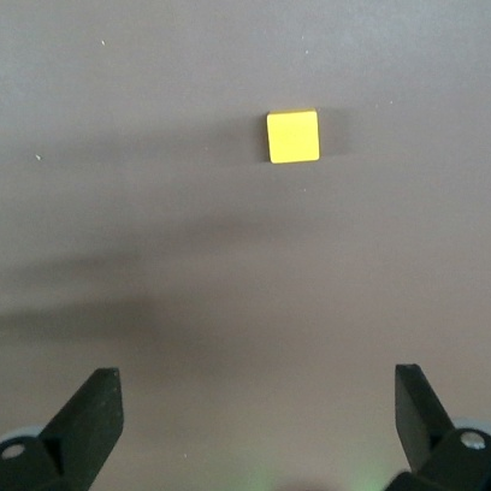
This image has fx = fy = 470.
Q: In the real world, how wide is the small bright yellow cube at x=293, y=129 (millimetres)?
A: 51 mm
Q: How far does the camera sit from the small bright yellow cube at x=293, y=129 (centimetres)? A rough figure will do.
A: 48 cm
